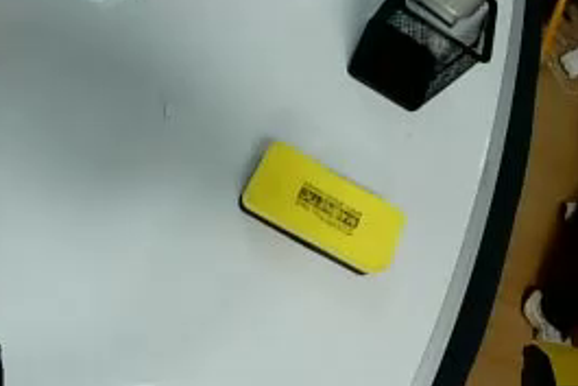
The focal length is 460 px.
How much jaw opening does the yellow eraser at (306, 201) require? (in cm) -> 5.1
how long the yellow eraser at (306, 201) is? (in cm) -> 10.7
